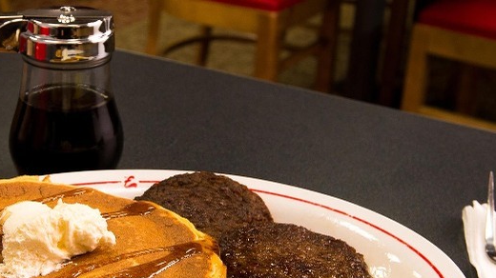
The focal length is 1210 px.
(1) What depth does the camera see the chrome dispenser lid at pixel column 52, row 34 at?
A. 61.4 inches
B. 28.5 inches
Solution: B
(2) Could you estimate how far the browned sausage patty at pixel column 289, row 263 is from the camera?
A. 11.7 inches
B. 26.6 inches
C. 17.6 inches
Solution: B
